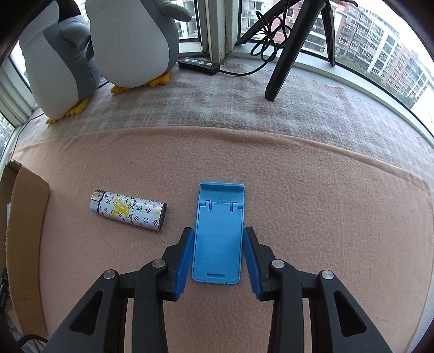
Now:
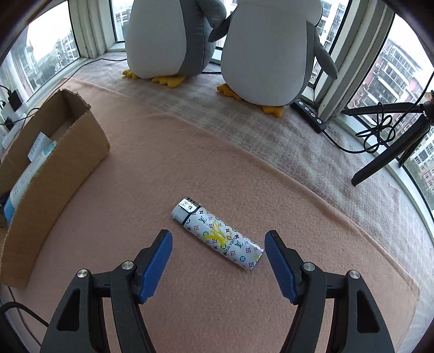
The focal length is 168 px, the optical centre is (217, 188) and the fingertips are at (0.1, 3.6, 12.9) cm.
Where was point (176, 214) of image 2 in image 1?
[92, 207]
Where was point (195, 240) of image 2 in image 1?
[113, 222]
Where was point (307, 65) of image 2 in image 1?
[161, 26]
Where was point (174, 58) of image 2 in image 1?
[70, 89]
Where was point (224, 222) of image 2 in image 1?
[126, 195]
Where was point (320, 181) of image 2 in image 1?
[217, 113]
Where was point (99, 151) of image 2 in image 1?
[43, 192]
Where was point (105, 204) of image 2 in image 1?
[58, 229]
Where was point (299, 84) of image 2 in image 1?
[165, 47]
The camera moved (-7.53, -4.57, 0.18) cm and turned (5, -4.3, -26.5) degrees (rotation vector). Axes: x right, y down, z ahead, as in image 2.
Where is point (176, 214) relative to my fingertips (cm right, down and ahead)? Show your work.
Same point in image 1: (92, 207)
Lens distortion: too large to triangulate
Estimated depth ≈ 13.5 cm
Right of the camera ≈ -3.4 cm
Down from the camera ≈ 2.2 cm
From the fingertips = (right, down, depth) − fingertips = (-3.4, 2.2, 13.5) − (0.1, 3.6, 12.9) = (-3.5, -1.4, 0.6) cm
Is that point where the fingertips would close? maybe
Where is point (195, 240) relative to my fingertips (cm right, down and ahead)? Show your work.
Same point in image 1: (113, 222)
Lens distortion: too large to triangulate
Estimated depth ≈ 13.6 cm
Right of the camera ≈ -1.9 cm
Down from the camera ≈ 4.4 cm
From the fingertips = (right, down, depth) − fingertips = (-1.9, 4.4, 13.6) − (0.1, 3.6, 12.9) = (-2.0, 0.8, 0.7) cm
Is that point where the fingertips would close? yes
